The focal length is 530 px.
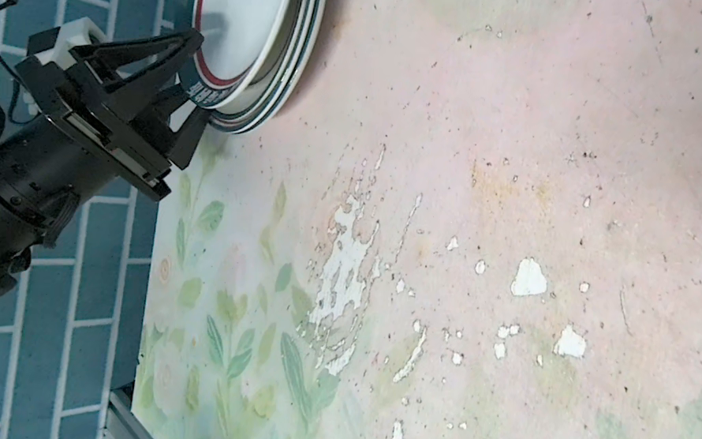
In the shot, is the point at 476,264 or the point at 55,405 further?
the point at 55,405

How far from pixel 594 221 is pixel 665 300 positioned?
45 millimetres

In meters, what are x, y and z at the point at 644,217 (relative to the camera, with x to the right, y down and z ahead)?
(0.121, 0.000, 0.198)

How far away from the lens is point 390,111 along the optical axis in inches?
13.40

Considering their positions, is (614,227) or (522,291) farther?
(522,291)

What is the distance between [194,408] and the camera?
1.762ft

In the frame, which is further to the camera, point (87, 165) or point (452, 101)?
point (87, 165)

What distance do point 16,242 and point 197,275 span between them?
0.151 metres

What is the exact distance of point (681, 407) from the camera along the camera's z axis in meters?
0.183

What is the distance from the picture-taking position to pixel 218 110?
1.506 feet

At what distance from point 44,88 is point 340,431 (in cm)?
27.4

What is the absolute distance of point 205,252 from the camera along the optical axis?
54.2 centimetres

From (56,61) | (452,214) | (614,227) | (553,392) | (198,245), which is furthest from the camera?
(198,245)

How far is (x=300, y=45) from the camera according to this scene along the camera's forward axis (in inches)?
15.03

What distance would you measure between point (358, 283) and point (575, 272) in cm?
16.1

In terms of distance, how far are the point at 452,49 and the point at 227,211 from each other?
10.95 inches

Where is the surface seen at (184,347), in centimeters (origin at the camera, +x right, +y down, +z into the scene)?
(-14.0, 10.8, 56.2)

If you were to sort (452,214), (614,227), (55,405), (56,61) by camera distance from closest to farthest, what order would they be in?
(614,227) < (452,214) < (56,61) < (55,405)

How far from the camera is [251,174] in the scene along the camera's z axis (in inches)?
18.95

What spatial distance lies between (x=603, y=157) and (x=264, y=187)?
0.995 ft

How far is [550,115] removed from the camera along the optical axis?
0.240 m

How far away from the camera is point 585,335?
0.721 feet

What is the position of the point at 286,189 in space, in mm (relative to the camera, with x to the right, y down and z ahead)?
(-42, -22, 436)
